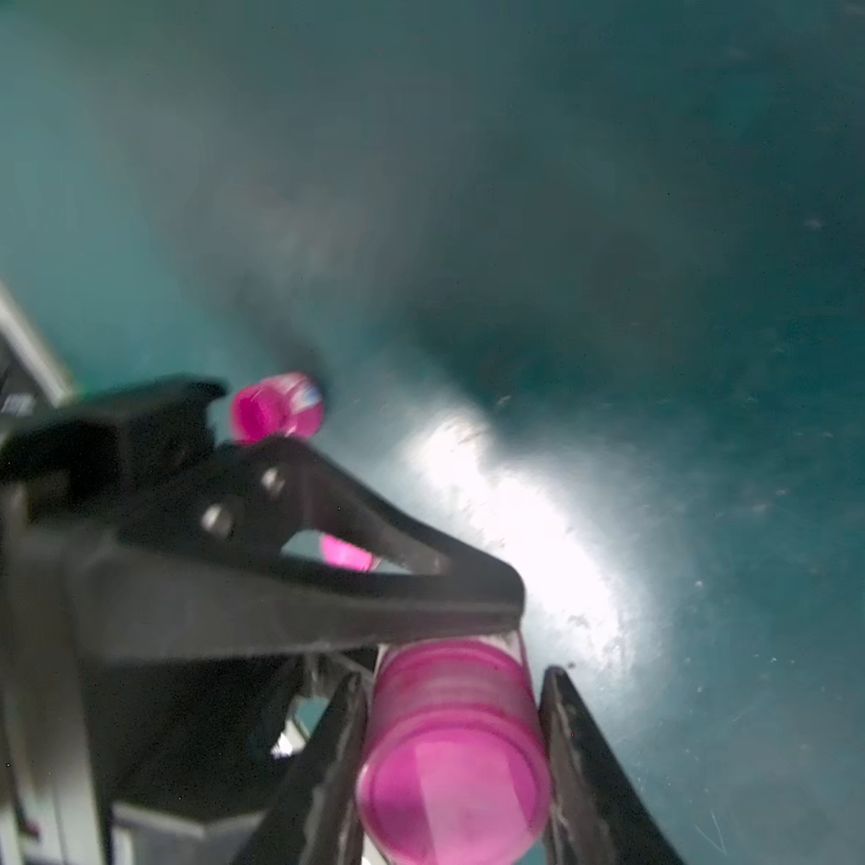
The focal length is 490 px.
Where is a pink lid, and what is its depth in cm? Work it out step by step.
Location: (450, 772)
Opposite edges: (364, 763), (545, 744)
Size in the image = sqrt((545 - 364)^2 + (763 - 744)^2) = 182 px
True size ≈ 2.9 cm
Distance = focal length * true size / size in the image = 490 * 2.9 / 182 = 7.8 cm
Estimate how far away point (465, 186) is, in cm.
20.0
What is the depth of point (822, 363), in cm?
15.7
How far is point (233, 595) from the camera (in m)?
0.09
